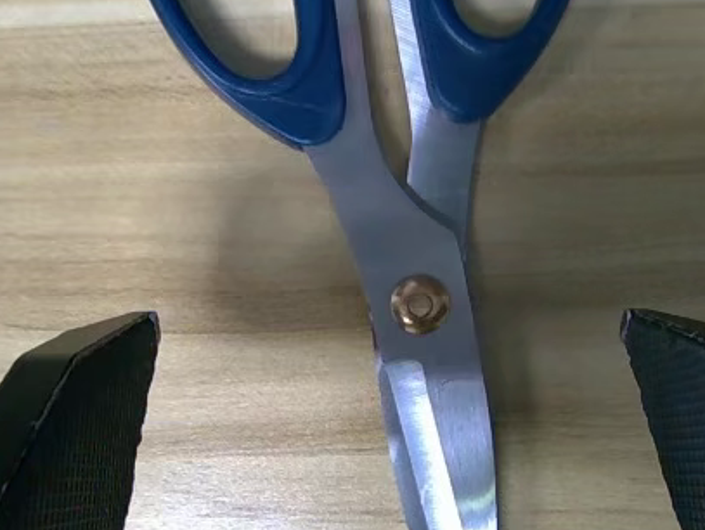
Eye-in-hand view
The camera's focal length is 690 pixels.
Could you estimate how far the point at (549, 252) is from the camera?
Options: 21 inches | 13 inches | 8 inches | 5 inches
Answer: 5 inches
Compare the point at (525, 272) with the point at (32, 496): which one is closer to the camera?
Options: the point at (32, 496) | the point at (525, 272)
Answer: the point at (32, 496)
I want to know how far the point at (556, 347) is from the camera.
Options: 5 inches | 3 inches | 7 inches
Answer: 5 inches
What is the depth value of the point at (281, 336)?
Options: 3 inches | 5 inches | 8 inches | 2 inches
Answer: 5 inches
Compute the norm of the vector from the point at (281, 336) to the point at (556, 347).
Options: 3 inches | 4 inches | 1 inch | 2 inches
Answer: 2 inches
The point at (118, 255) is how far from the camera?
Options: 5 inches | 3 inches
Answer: 5 inches
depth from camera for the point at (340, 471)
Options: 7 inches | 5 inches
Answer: 5 inches
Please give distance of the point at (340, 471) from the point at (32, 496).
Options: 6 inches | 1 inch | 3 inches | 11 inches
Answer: 3 inches
